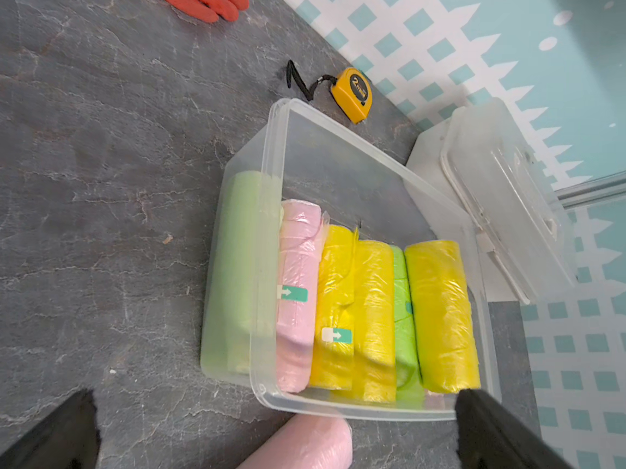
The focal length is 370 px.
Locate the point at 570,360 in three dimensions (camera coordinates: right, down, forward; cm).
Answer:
(47.8, 22.0, 76.6)

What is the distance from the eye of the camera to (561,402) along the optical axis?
752 millimetres

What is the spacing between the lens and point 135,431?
0.736 ft

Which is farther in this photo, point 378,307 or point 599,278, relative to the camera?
point 599,278

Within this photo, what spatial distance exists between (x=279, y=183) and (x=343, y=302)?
5.12 inches

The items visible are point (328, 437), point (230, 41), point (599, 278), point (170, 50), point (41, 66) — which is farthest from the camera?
point (599, 278)

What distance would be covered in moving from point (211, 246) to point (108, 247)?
0.080 m

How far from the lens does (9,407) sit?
0.182 m

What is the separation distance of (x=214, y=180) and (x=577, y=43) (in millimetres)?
549

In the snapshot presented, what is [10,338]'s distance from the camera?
0.613 feet

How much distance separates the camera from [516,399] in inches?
25.46

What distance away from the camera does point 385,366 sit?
334 millimetres

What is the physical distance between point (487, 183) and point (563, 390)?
48.7 centimetres

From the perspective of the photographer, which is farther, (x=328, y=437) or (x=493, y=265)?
(x=493, y=265)

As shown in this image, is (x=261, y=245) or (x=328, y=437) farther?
(x=328, y=437)

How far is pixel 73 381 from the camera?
0.672 feet

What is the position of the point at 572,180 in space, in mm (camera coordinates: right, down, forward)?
(532, -108, 820)

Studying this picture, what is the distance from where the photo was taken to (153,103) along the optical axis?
0.918ft

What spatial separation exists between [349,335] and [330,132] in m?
0.156

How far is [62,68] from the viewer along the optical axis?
233mm

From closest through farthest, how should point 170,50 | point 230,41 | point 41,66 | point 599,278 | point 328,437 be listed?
point 41,66
point 328,437
point 170,50
point 230,41
point 599,278

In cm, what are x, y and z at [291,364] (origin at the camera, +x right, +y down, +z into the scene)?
(-1.7, 8.7, 27.0)

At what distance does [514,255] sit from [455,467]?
266mm
